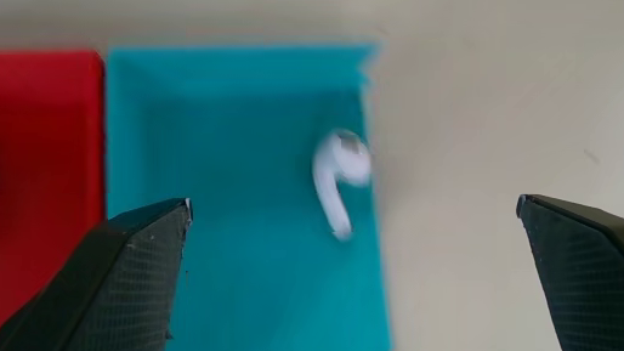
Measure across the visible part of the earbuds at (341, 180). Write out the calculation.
Actual size ≈ 3.4 cm
Edges: (341, 130), (341, 239)
Size in pixels = 239 − 130 = 109 px
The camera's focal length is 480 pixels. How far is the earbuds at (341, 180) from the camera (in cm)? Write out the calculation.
Depth = focal length × actual size / size in pixels = 480 × 3.4 / 109 = 15.0 cm
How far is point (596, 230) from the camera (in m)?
0.076
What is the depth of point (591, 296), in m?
0.077
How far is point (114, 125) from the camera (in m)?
0.132
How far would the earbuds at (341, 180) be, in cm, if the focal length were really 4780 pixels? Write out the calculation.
Depth = focal length × actual size / size in pixels = 4780 × 3.4 / 109 = 149.1 cm
